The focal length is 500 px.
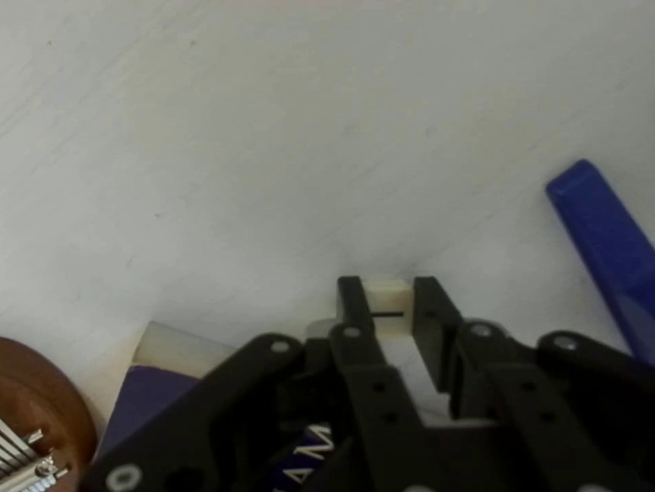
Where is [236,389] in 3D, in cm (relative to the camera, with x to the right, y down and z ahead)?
(-1.9, 2.9, 10.2)

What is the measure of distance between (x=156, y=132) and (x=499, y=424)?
0.392ft

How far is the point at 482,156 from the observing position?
0.534 feet

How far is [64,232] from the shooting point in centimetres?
15.6

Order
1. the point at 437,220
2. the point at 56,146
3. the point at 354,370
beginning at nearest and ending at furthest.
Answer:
the point at 354,370
the point at 56,146
the point at 437,220

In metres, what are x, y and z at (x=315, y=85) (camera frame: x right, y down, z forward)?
(-0.004, -0.047, 0.148)

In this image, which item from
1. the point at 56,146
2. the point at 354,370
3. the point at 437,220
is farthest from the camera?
the point at 437,220

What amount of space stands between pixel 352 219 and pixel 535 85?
2.70 inches

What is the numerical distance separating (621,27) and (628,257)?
0.224ft

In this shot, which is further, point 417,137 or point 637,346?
point 637,346

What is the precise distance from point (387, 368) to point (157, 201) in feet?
0.305

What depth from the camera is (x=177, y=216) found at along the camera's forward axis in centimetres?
15.8

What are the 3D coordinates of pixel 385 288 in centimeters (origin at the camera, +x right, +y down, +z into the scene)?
(1.9, 1.4, 16.9)

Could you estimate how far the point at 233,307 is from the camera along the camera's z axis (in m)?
0.173

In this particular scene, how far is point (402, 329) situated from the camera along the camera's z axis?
0.578ft

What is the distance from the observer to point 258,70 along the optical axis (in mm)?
145

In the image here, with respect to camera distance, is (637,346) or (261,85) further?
(637,346)

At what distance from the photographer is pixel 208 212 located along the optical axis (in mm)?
159

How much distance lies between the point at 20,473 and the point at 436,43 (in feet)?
0.628

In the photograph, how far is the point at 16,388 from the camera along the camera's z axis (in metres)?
0.156

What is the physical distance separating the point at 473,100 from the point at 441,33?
2.3 centimetres

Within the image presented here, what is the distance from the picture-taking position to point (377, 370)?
104 millimetres

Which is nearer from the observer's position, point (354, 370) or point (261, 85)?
point (354, 370)
